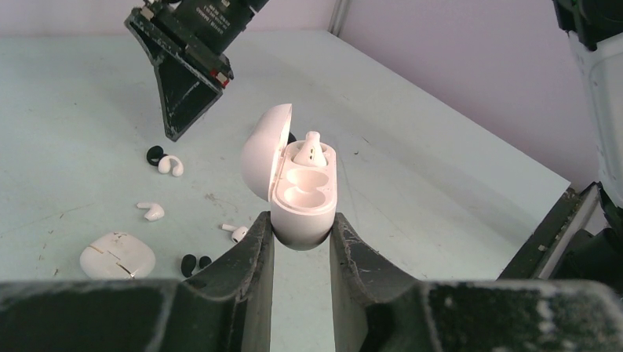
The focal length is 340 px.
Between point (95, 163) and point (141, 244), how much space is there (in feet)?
0.47

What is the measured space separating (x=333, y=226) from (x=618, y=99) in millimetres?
307

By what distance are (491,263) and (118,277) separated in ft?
1.33

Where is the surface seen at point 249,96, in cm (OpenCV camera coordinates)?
(-10.5, -13.5, 57.0)

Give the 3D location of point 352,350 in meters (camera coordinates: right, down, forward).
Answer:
(0.009, 0.039, 0.074)

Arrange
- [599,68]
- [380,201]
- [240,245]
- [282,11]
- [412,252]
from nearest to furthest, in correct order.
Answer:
[240,245] < [599,68] < [412,252] < [380,201] < [282,11]

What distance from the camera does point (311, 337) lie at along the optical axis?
0.945ft

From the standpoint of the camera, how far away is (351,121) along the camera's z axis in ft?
1.94

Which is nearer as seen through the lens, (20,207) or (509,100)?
(20,207)

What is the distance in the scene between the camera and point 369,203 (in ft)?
1.45

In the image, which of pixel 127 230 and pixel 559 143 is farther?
pixel 559 143

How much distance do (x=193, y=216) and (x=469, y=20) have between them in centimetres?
70.3

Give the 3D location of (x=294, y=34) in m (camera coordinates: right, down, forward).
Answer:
(-0.043, -0.359, 0.860)

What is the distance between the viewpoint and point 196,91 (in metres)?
0.34

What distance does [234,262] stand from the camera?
9.1cm

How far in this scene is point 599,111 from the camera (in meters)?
0.30

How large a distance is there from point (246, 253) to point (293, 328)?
222mm

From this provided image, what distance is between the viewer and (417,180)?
20.08 inches

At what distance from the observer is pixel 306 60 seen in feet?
2.46

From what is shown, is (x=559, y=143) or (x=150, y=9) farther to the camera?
(x=559, y=143)

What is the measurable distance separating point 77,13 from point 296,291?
60.0 cm

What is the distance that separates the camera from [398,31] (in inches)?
33.40

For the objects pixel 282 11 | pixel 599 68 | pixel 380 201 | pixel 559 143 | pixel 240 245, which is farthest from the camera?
pixel 282 11
